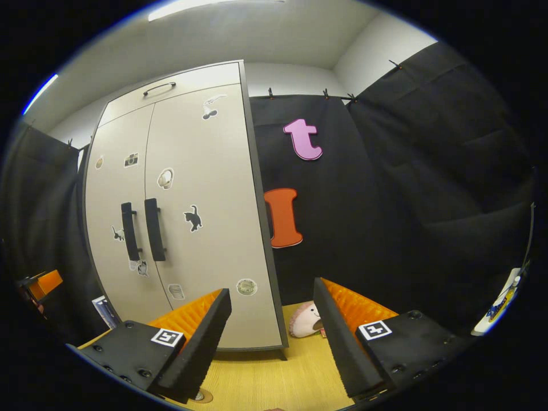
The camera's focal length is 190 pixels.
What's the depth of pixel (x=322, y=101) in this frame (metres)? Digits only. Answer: 0.942
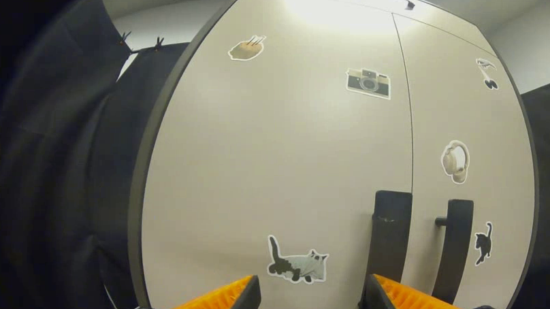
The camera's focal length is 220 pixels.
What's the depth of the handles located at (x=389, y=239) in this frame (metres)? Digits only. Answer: 0.129
